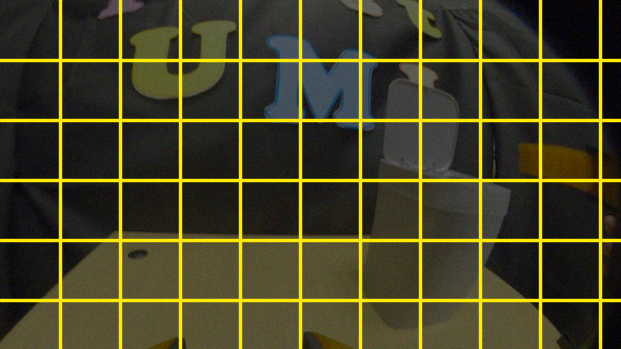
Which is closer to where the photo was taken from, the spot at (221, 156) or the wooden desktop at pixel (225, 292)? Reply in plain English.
Looking at the spot at (221, 156) and the wooden desktop at pixel (225, 292), the camera sits closer to the wooden desktop at pixel (225, 292).
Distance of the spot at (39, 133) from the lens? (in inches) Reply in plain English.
The camera's distance to the spot at (39, 133) comes out to 18.6 inches.
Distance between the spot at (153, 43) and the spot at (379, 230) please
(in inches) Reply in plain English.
From the spot at (153, 43) to the spot at (379, 230) it is 31.0 inches.
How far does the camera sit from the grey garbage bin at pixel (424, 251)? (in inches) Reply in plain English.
The camera's distance to the grey garbage bin at pixel (424, 251) comes out to 14.3 inches.
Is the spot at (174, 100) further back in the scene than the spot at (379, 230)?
yes
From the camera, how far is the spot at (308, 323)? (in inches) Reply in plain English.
From the lens, the spot at (308, 323) is about 14.9 inches away.
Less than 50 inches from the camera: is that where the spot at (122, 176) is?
yes
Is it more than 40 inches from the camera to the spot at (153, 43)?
no
